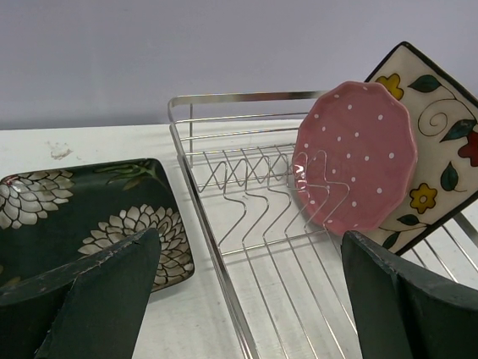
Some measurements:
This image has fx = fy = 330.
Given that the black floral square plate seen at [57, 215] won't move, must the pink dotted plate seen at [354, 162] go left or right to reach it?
Left.

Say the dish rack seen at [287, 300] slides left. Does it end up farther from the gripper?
Nope.

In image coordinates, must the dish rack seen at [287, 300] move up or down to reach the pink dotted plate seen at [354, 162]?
Up.

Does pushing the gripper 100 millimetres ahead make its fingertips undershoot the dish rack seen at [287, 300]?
Nope.

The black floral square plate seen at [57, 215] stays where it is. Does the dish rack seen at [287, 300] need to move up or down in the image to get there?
Up.

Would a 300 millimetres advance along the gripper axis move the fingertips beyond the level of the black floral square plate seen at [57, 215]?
Yep.

